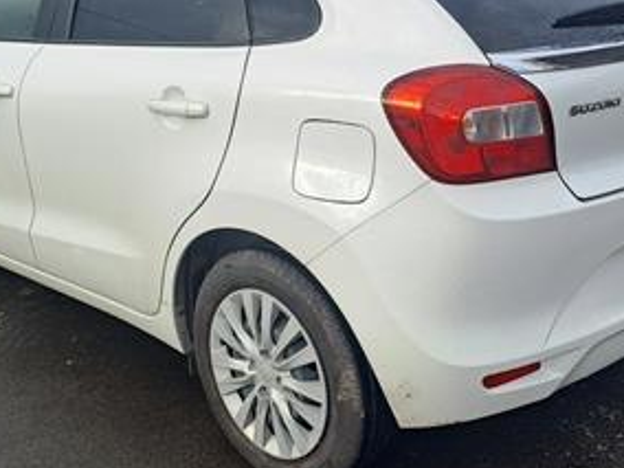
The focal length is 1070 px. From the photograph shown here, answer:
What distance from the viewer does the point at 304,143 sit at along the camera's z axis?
9.01ft

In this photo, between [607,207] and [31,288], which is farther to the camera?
[31,288]

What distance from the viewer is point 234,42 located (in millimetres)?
2971

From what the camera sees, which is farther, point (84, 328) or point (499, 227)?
point (84, 328)

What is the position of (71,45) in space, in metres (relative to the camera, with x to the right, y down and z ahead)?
(-0.78, -0.61, 3.43)

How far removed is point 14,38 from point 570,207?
80.9 inches

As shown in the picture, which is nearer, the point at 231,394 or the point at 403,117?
the point at 403,117

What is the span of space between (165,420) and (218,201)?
887mm

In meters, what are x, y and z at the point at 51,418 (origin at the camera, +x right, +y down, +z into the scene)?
(-0.84, 0.59, 3.49)

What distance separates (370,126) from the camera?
8.58 feet

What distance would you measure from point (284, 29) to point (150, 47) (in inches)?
20.3

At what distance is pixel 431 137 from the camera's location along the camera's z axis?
8.36 feet

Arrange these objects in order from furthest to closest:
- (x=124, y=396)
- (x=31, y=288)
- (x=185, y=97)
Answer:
(x=31, y=288)
(x=124, y=396)
(x=185, y=97)

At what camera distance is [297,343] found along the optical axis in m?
2.94

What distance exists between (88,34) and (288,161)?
1015 mm

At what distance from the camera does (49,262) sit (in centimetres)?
365

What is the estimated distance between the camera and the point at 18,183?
369cm

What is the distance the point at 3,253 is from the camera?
3.90 metres

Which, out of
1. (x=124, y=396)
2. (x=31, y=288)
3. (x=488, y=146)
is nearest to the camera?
(x=488, y=146)

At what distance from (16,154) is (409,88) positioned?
1.64 m

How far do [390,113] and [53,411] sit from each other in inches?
64.8

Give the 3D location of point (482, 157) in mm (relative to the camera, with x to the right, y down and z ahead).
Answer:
(405, -184, 2553)

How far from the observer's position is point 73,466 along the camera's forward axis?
10.6ft
